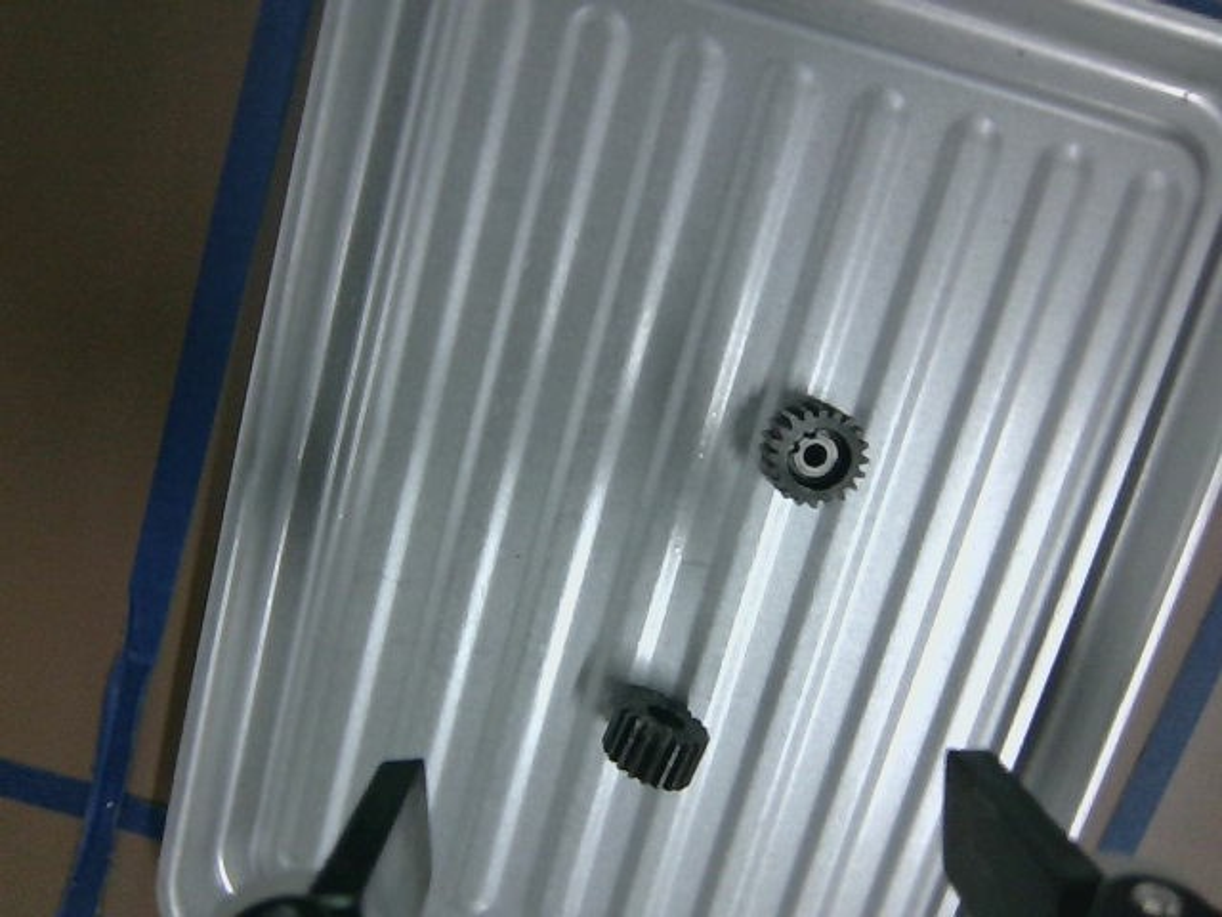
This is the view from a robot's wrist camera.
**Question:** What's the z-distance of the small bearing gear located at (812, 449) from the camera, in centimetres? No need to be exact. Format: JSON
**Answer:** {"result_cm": 19}

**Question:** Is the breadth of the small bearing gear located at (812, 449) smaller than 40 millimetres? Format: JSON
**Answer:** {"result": true}

